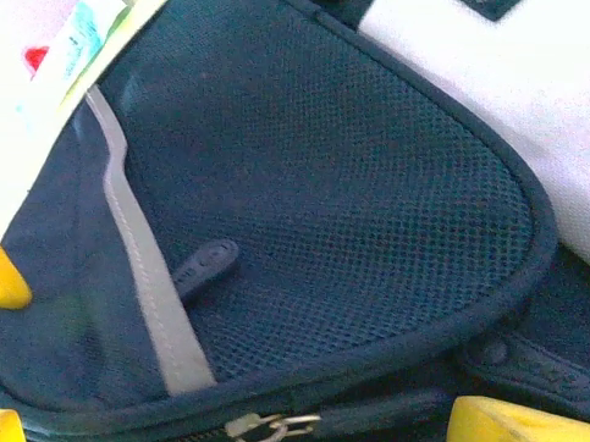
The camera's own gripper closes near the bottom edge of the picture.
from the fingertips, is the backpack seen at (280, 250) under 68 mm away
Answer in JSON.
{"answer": true}
